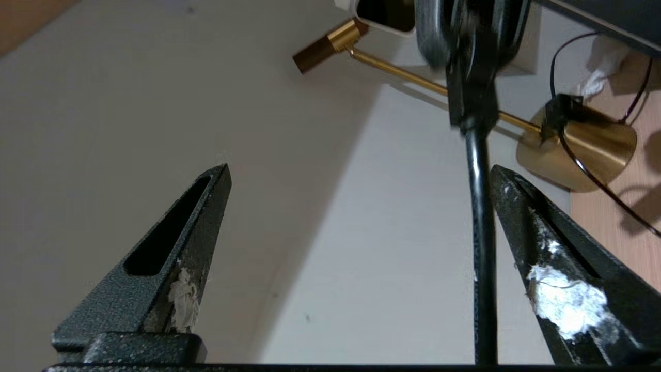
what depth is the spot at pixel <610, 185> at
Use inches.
Roughly 20.4 inches from the viewpoint.
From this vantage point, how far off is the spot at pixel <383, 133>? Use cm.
The depth is 58.0 centimeters.
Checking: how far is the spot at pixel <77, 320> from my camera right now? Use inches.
I'd say 2.7 inches.
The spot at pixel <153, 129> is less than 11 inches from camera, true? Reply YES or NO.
NO
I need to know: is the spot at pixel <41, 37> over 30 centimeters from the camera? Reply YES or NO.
YES
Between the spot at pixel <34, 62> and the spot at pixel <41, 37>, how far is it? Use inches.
About 2.2 inches apart.
